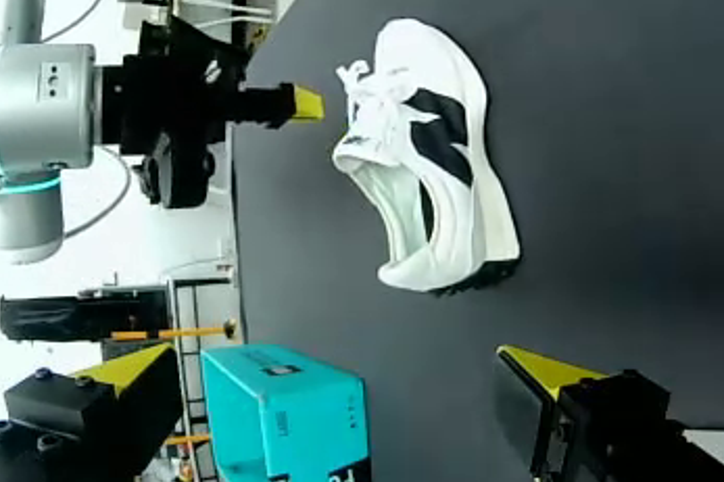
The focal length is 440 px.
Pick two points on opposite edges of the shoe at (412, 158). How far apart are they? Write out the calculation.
Actual span ≈ 13.4 cm
Endpoints: (346, 173), (485, 143)
Span in the image = √((485 − 346)² + (173 − 143)²) = 142 px
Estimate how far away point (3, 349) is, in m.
2.478
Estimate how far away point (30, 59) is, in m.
0.240
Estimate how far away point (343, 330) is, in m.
0.642
